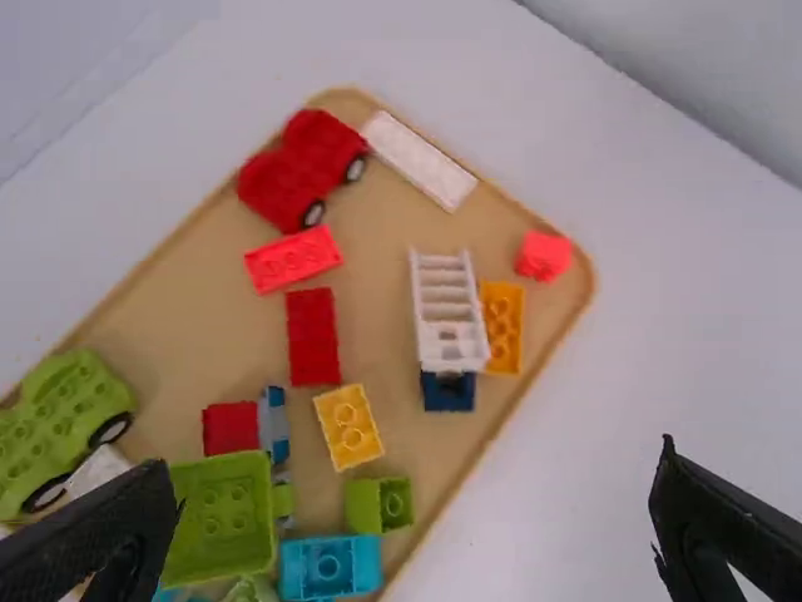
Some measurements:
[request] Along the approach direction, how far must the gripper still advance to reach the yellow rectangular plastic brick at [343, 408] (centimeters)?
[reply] Around 18.1 centimeters
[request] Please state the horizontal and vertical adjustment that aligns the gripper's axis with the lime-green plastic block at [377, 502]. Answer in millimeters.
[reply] Left: 20 millimeters; down: 157 millimeters
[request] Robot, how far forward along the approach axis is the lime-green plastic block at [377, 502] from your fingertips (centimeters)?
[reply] Around 13.7 centimeters
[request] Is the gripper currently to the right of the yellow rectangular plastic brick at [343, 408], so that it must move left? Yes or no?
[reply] Yes
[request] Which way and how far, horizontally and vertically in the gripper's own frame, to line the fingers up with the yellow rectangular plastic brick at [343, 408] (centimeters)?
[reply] Left: 4.4 centimeters; down: 12.3 centimeters
